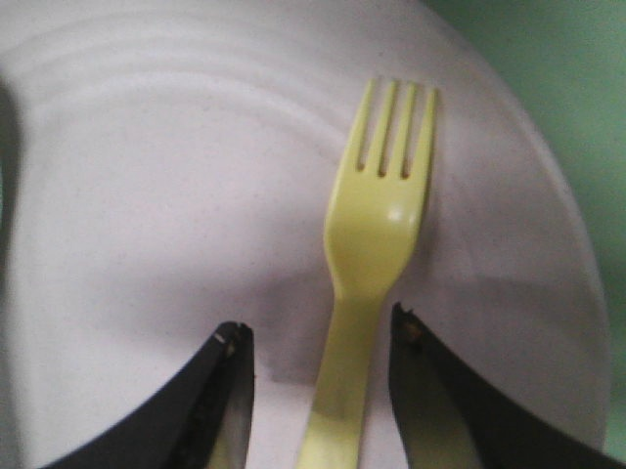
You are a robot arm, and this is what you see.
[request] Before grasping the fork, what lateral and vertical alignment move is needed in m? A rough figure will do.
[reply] 0.01 metres to the right and 0.03 metres up.
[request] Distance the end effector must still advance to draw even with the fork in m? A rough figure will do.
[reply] About 0.02 metres along the axis.
